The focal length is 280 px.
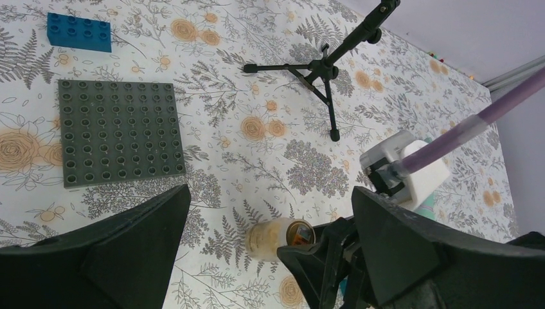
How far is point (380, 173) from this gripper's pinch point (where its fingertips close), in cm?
7.5

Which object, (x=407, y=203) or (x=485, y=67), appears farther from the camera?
(x=485, y=67)

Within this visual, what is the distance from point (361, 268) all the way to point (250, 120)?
0.288m

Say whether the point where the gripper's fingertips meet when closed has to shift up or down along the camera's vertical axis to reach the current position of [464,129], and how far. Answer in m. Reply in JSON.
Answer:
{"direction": "up", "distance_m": 0.032}

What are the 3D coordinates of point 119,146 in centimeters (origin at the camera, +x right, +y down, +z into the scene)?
(-18.4, -1.3, 32.8)

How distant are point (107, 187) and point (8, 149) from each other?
0.327ft

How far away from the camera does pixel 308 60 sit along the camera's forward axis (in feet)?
1.698

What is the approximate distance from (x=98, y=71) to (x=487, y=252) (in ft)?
1.351

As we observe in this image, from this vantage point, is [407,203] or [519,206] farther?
[519,206]

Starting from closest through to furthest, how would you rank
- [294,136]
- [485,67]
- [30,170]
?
[30,170], [294,136], [485,67]

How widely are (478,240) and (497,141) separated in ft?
2.899

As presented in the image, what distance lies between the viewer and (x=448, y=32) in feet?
2.258

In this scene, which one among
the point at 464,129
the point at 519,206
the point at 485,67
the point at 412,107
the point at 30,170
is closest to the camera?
the point at 464,129

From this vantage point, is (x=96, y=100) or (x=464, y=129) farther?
(x=96, y=100)

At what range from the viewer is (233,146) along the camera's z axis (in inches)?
15.74

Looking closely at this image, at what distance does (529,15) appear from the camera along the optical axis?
62.6cm

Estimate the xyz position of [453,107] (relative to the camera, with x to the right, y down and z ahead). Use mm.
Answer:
(463, -128, 705)

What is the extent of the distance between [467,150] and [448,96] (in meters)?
0.147

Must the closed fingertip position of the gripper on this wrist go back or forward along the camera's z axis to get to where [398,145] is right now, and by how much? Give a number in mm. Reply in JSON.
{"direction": "forward", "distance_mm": 25}

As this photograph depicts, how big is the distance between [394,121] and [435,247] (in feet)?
1.836

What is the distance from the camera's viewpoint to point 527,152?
740 millimetres

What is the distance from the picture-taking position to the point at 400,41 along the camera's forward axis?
683 millimetres

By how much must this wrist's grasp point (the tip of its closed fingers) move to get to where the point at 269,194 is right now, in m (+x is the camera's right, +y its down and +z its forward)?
(-0.004, 0.035, 0.254)

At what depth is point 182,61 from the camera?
40.2cm

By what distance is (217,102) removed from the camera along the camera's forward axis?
1.340 feet

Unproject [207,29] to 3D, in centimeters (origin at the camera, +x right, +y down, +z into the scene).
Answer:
(-10.5, -20.3, 43.7)

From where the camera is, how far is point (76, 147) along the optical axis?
0.306 m
